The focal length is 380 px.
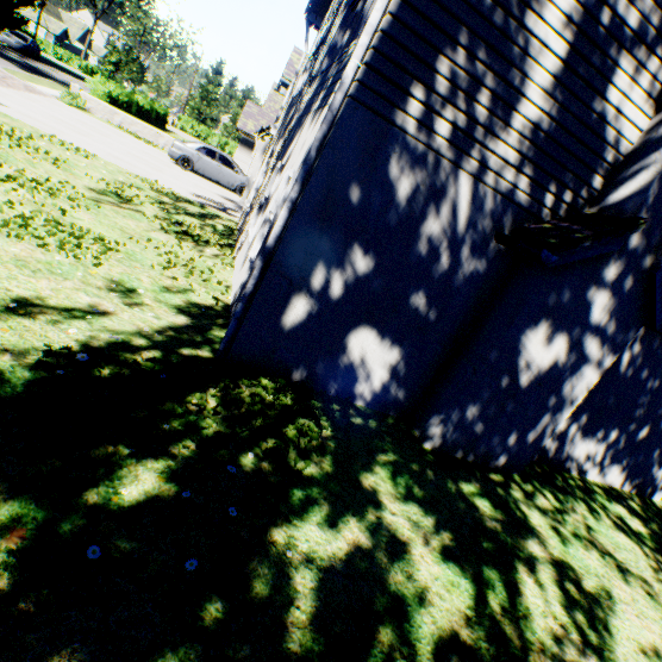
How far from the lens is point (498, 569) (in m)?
4.16

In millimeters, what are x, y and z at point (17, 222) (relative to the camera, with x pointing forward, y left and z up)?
(5575, 4677, 1636)

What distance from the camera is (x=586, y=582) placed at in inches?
186

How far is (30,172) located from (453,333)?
358 inches

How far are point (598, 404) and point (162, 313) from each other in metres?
7.58

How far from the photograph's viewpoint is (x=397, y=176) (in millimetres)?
4476

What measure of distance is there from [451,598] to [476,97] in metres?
5.14

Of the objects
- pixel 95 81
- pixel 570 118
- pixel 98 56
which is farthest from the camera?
pixel 98 56

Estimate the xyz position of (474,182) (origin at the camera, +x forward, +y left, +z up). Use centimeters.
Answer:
(470, -179, 186)

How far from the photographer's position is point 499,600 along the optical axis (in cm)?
378

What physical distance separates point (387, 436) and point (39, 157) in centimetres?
1036

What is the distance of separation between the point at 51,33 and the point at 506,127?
88.0m

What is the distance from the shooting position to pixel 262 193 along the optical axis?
355 inches

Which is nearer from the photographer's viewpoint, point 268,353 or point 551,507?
point 268,353

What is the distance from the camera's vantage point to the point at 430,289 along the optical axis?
5252 mm

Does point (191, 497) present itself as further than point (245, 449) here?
No

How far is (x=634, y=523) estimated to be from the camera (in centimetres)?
707

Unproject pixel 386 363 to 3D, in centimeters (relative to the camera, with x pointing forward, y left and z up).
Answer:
(566, -82, -47)

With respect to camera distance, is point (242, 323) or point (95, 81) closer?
point (242, 323)

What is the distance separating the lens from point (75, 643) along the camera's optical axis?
2.03 metres

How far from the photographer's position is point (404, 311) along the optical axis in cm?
532

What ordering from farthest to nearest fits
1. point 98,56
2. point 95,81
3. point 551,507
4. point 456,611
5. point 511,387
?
point 98,56
point 95,81
point 551,507
point 511,387
point 456,611

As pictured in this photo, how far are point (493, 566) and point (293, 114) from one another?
963 cm
